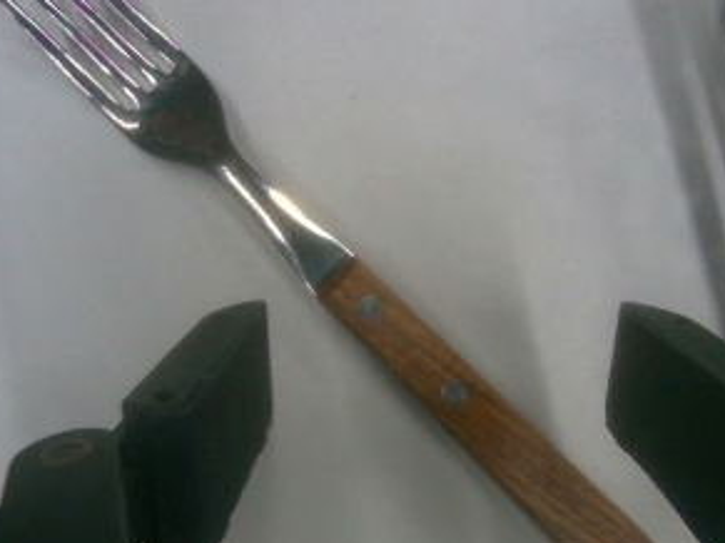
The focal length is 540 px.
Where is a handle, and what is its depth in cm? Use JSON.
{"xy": [591, 529], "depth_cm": 12.4}
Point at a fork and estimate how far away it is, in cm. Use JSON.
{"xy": [128, 68], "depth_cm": 13.2}
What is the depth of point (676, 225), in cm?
13.6
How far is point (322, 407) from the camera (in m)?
0.133
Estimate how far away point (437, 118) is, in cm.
13.5
